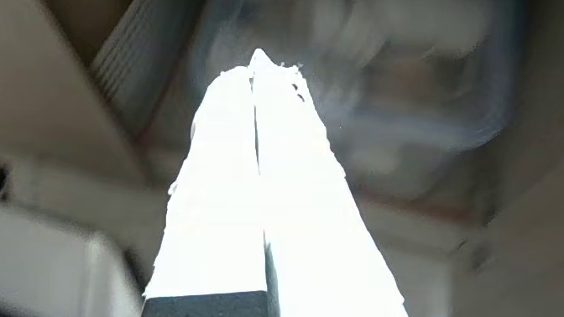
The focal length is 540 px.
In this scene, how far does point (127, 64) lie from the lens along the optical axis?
644mm

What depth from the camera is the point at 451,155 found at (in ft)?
1.92

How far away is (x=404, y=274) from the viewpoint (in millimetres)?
758

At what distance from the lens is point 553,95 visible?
0.47m

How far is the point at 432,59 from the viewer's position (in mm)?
565

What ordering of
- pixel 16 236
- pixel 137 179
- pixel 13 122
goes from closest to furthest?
pixel 16 236
pixel 13 122
pixel 137 179

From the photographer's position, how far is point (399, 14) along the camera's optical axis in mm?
564

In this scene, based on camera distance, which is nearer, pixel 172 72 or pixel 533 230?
pixel 533 230

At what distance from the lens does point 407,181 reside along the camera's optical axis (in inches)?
25.72

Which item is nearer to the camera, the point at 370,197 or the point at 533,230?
the point at 533,230

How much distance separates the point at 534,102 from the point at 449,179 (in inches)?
6.65

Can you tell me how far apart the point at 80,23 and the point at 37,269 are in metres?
0.26

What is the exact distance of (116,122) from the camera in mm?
564

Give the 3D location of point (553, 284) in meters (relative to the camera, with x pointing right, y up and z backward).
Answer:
(0.195, -0.090, -0.430)

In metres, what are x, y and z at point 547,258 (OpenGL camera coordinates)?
(0.198, -0.074, -0.444)

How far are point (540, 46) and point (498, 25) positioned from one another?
0.176 ft

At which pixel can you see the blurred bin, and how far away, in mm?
(360,36), 562 mm

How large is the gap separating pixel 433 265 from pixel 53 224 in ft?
1.61
